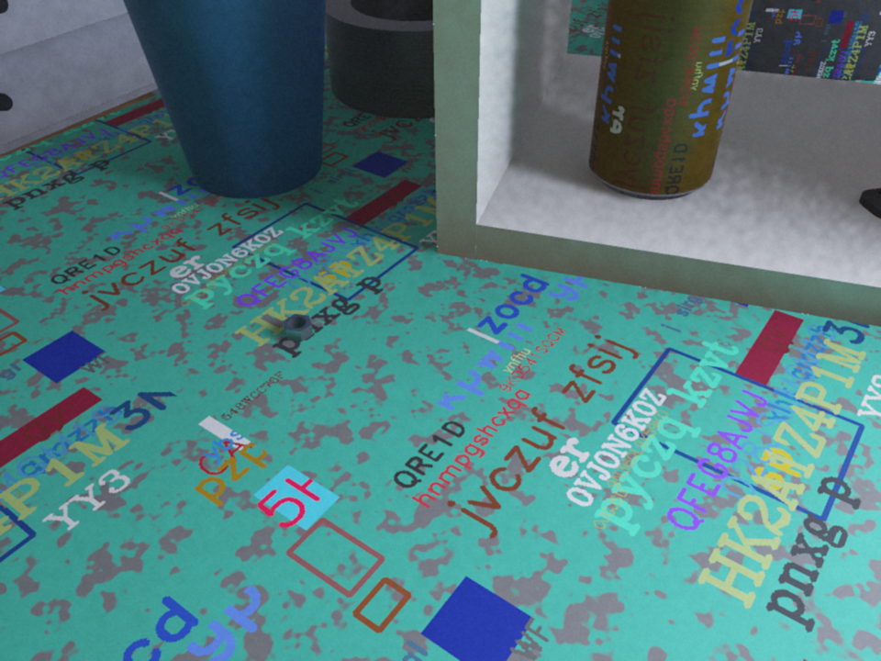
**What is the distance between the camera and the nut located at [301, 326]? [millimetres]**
289mm.

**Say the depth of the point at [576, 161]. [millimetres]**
354mm.

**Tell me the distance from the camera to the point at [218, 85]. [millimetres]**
322mm.

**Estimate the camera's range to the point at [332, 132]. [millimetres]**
419mm.

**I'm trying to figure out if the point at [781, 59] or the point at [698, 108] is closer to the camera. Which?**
The point at [698, 108].

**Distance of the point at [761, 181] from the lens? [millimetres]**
337mm.

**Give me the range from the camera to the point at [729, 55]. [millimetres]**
288mm.

